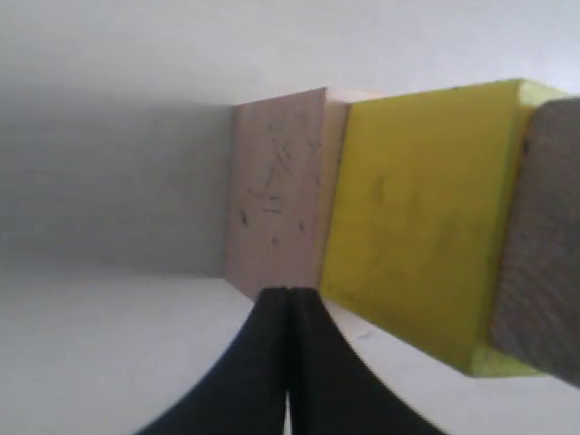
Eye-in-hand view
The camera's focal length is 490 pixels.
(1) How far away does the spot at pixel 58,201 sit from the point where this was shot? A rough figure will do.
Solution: Somewhere near 0.19 metres.
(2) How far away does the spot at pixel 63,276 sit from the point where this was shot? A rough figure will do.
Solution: Somewhere near 0.19 metres.
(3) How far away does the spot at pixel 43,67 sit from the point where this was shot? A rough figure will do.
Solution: Somewhere near 0.18 metres.
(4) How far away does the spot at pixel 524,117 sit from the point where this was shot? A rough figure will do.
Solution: Somewhere near 0.10 metres.
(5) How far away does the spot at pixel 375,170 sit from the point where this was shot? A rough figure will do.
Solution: Somewhere near 0.13 metres.
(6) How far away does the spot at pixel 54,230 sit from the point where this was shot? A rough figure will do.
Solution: Somewhere near 0.19 metres.
